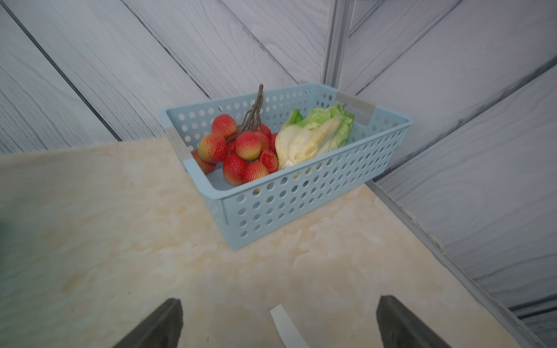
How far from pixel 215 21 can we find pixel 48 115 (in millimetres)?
313

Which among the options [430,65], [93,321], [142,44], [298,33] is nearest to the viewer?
[93,321]

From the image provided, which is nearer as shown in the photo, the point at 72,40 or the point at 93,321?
the point at 93,321

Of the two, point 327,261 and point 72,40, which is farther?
point 72,40

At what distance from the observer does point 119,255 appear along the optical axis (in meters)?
0.196

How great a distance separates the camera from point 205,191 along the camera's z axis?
155mm

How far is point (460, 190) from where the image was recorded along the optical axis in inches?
9.95

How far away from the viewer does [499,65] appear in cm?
21.6

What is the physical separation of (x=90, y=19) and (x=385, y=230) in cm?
48.9

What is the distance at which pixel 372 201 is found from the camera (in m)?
0.273

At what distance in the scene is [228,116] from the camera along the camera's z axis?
0.298 meters

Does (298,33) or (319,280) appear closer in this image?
(319,280)

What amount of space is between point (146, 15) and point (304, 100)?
0.922 feet

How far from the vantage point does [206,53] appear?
1.181 feet

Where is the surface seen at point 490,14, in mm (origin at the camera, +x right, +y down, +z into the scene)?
(218, -153, 219)

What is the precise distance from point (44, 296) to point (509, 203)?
1.497ft

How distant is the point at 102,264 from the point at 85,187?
0.144 meters

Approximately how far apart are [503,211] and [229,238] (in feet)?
0.967

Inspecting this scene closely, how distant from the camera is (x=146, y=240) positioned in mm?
211

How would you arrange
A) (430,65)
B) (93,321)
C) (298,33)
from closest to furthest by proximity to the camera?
(93,321)
(430,65)
(298,33)

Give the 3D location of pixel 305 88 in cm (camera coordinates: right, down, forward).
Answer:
(5.1, -15.1, 39.4)

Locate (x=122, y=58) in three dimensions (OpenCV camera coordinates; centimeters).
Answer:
(-25.2, -17.3, 33.1)

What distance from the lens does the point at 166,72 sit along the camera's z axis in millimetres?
356
